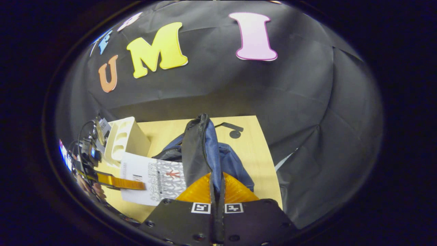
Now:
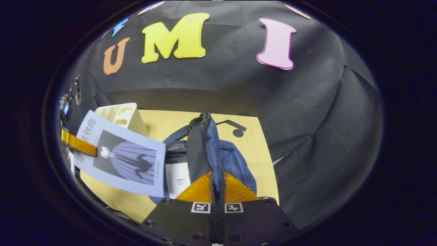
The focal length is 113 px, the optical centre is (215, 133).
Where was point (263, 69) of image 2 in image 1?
[247, 65]
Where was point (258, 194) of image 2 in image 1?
[257, 195]
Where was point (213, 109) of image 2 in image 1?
[208, 113]
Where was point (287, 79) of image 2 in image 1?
[276, 70]
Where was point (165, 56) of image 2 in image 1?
[153, 70]
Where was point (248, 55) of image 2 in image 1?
[227, 54]
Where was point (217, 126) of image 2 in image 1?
[215, 128]
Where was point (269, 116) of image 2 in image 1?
[267, 112]
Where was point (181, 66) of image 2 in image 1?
[169, 76]
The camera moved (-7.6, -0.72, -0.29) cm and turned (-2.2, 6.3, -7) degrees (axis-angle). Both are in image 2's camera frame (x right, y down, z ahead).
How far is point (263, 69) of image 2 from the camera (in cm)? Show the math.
In image 1: (247, 65)
Lens distortion: too large to triangulate
Estimated depth ≈ 38.3 cm
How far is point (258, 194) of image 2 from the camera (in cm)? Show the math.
In image 1: (257, 195)
Lens distortion: too large to triangulate
Estimated depth ≈ 34.0 cm
